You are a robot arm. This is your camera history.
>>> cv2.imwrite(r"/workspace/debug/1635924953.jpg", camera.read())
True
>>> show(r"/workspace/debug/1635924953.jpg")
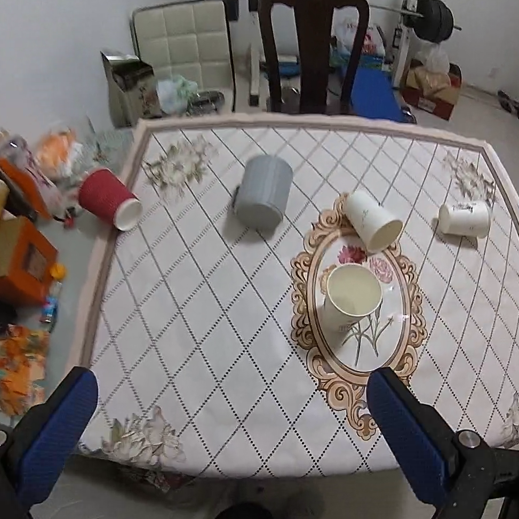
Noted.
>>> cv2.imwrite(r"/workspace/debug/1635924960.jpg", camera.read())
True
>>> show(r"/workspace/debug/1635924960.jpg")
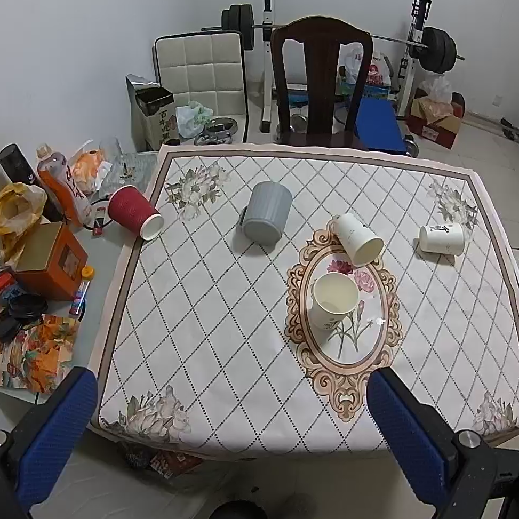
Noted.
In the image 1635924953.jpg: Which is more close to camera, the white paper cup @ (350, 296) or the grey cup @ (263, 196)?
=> The closer one is the white paper cup.
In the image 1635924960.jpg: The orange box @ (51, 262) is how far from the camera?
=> Maybe 535 mm.
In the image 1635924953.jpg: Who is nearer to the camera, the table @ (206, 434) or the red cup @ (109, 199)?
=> Closer: the table
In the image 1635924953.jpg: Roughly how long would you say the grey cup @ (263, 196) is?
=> It's 130 mm long.
